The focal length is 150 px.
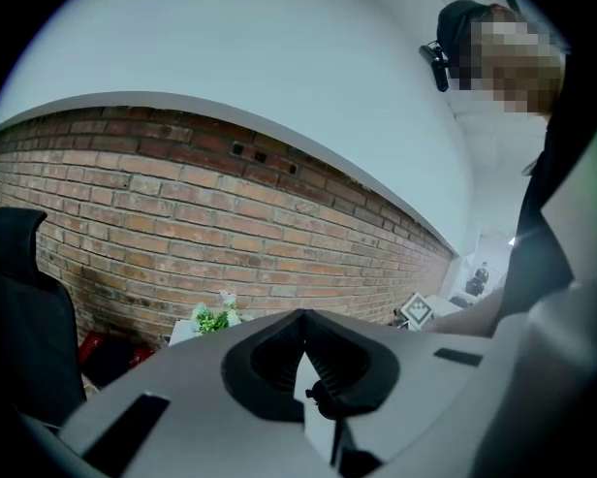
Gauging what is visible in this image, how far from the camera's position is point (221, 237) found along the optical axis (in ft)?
1.467

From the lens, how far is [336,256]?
664 mm

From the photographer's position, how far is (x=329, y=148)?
1.237ft

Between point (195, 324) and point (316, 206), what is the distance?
1.839 ft

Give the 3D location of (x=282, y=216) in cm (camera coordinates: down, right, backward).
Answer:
(-8.0, -5.7, -51.8)

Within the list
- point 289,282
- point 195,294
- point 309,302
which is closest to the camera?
point 195,294

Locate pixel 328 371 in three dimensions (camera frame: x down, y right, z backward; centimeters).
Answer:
(8.9, 2.0, -7.7)

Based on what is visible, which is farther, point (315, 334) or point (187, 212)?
point (187, 212)

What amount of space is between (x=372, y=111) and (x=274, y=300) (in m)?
0.839

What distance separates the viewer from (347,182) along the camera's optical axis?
596 mm

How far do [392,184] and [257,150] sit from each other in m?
0.528

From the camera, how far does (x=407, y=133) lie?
50.5 centimetres

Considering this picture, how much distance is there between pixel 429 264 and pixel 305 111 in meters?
1.814

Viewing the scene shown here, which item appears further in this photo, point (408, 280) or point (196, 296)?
point (408, 280)

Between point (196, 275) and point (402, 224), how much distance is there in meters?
1.136

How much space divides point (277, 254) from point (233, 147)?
398 millimetres

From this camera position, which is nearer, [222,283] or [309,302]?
[222,283]

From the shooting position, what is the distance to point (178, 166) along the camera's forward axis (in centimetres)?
34.4

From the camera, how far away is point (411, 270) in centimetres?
106.3

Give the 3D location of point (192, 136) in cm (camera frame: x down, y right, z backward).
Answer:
(-31.7, -32.7, -33.6)

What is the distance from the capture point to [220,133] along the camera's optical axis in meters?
0.368

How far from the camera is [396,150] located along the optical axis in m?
0.493

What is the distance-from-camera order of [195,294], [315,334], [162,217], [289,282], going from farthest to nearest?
[289,282] > [195,294] > [162,217] > [315,334]
